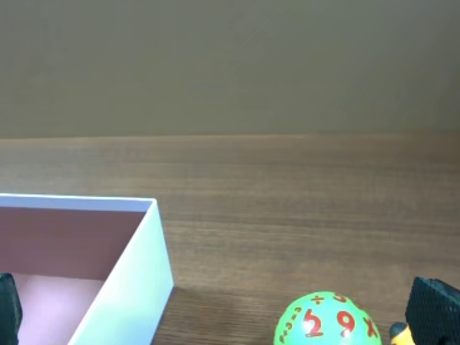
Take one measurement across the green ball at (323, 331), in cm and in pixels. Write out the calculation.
True size ≈ 6.1 cm
Endpoints: (275, 331), (379, 331)
Apparent size = 379 − 275 = 104 px
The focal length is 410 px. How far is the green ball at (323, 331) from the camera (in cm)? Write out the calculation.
Distance from the camera = focal length × true size / apparent size = 410 × 6.1 / 104 = 24.0 cm
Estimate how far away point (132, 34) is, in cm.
60.7
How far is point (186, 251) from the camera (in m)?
0.404
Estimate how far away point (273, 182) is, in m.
0.508
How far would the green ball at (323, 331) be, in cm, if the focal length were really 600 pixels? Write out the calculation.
Distance from the camera = focal length × true size / apparent size = 600 × 6.1 / 104 = 35.2 cm
